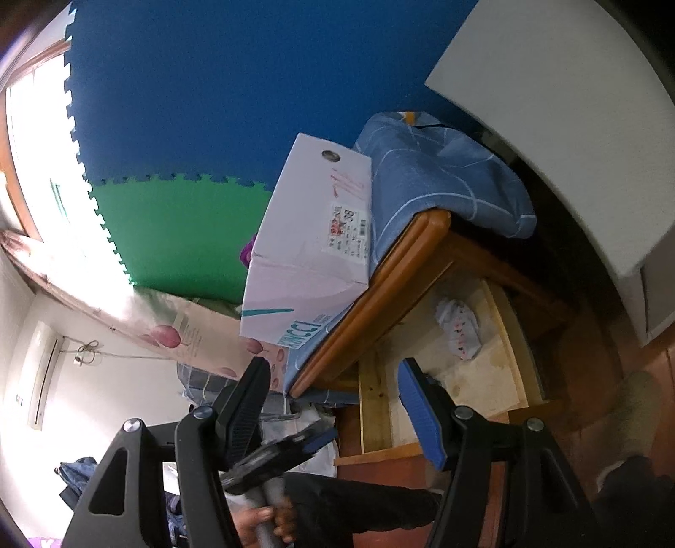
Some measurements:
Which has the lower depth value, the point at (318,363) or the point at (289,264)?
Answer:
the point at (289,264)
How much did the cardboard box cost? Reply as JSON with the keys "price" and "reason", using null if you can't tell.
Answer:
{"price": null, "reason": "The photo doesn't show what the box cost."}
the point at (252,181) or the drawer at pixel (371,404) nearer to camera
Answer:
the drawer at pixel (371,404)
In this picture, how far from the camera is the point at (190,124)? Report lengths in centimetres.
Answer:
42.4 cm
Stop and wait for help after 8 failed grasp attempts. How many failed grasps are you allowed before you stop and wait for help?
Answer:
I should stop and wait for help after 8 failed grasp attempts.
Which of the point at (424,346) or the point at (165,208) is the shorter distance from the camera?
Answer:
the point at (424,346)
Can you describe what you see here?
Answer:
I see a sideways view of a bedroom with blue and green foam mats on the wall, a bed with a pale box on it, an open wooden drawer holding a crumpled white item, and a person's hand holding a device near my gripper's black fingers.
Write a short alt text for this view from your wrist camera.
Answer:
A gripper reaches toward an open wooden drawer beneath a bed, with a cardboard box resting on top.
